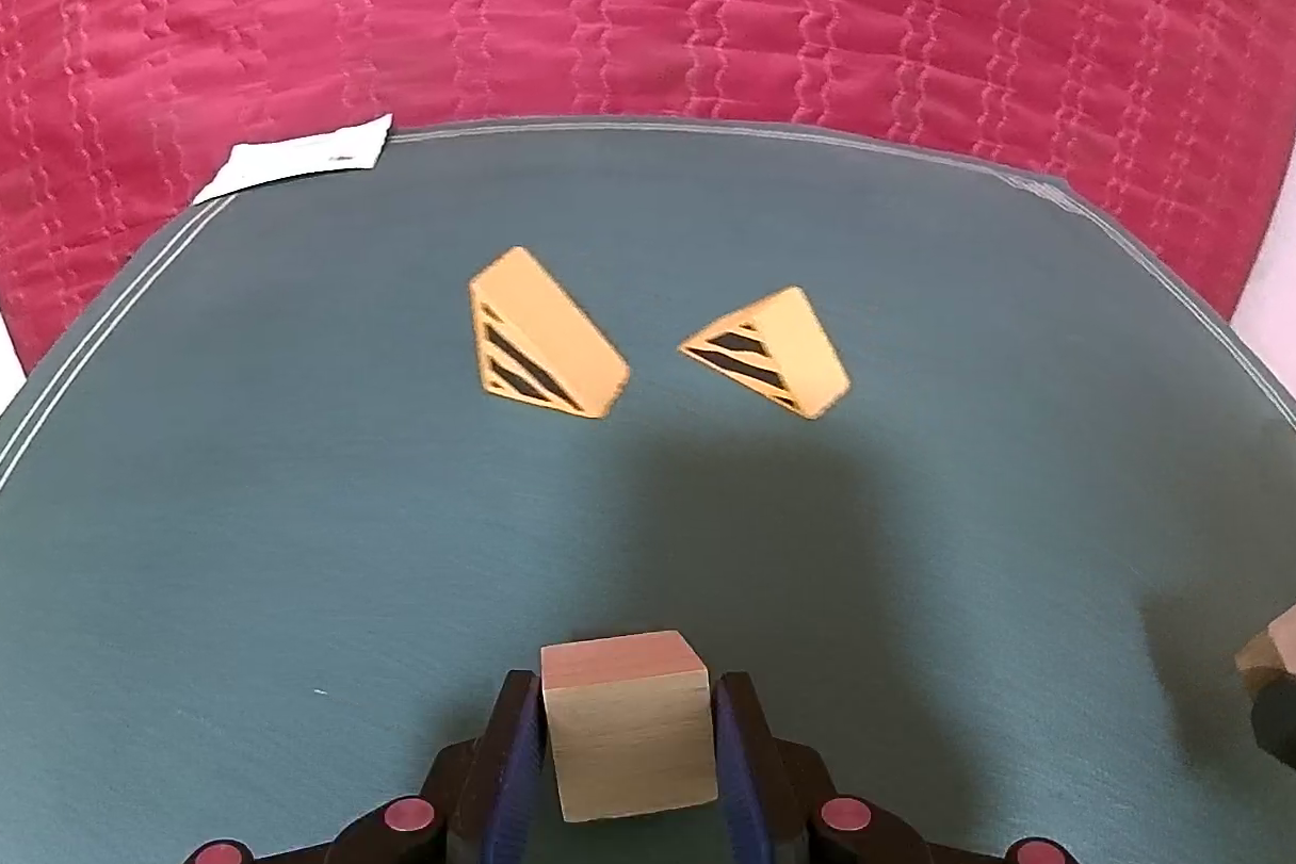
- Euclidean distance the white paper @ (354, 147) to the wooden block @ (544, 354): 36 centimetres.
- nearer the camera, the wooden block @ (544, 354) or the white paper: The wooden block.
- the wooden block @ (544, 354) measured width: 4 centimetres.
